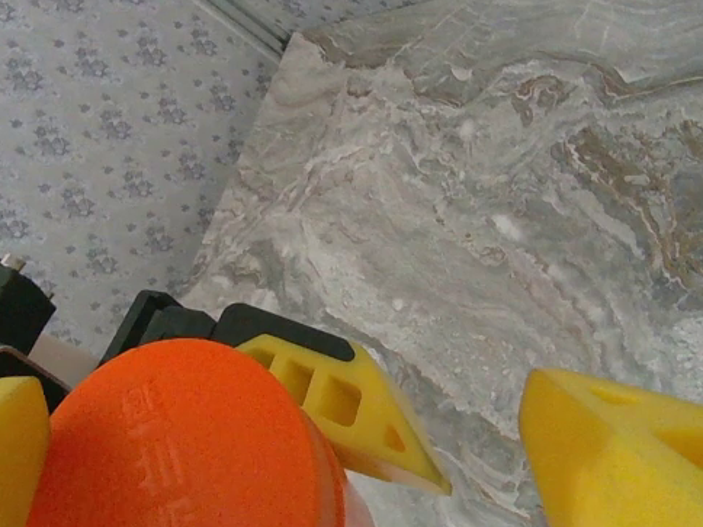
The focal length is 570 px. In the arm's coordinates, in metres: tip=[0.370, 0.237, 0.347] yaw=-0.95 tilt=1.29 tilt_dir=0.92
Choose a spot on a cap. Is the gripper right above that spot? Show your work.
Cap: at (189, 447)
Going straight down, the gripper lands at: (284, 401)
Gap right in the picture ≈ -0.009 m
Gap up in the picture ≈ -0.009 m
Picture right, in the arm's axes = (cos(yaw), sin(yaw)) = (cos(-0.95), sin(-0.95)) = (0.582, -0.813)
Picture up, in the arm's axes = (-sin(yaw), cos(yaw)) = (0.813, 0.582)
Move = gap right · picture right + gap up · picture up = -0.009 · (0.582, -0.813) + (-0.009) · (0.813, 0.582) = (-0.013, 0.002) m
Target = tip + move = (0.370, 0.237) + (-0.013, 0.002) = (0.357, 0.239) m
Distance to move = √((-0.013)² + 0.002²) = 0.013 m
Lined up (within 0.02 m)? 0.013 < 0.02, so yes
